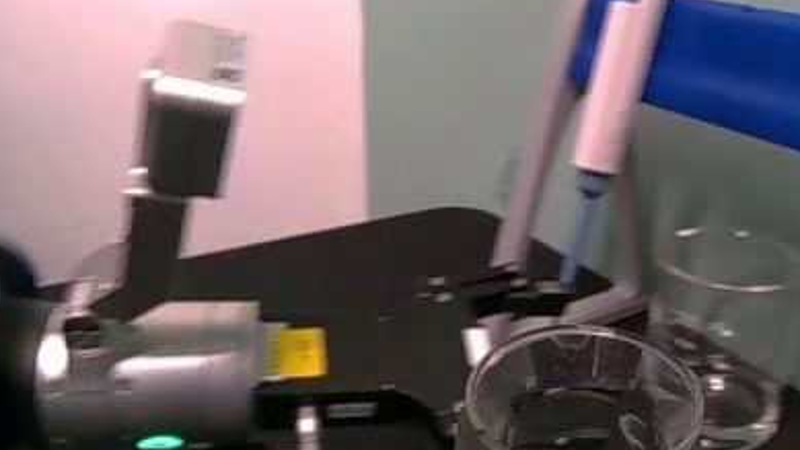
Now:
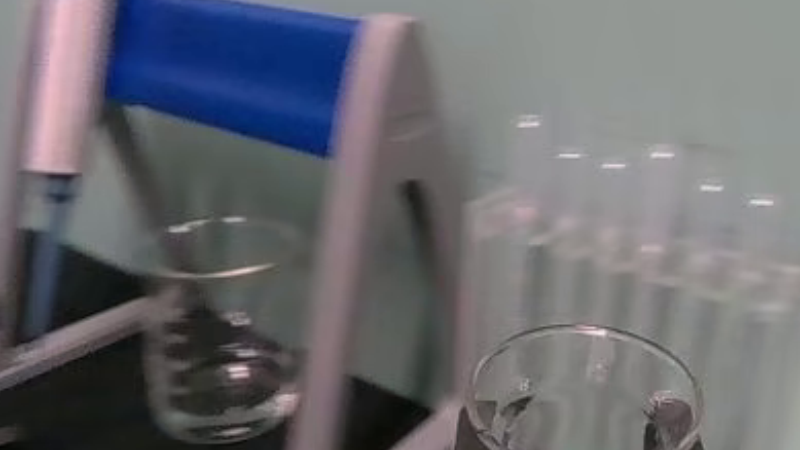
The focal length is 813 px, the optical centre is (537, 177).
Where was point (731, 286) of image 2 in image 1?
out of view
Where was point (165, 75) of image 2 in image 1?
[714, 85]
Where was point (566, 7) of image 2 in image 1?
out of view
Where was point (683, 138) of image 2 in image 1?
out of view
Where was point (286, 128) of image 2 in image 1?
out of view
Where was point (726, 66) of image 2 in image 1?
out of view
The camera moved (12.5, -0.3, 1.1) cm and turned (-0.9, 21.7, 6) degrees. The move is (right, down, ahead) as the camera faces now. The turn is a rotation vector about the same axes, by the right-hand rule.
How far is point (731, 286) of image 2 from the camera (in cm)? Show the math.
Same point in image 1: out of view, so can't triangulate
Depth by eye ≈ 34.6 cm
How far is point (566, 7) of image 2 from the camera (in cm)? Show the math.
Same point in image 1: out of view, so can't triangulate
Depth by eye ≈ 42.4 cm
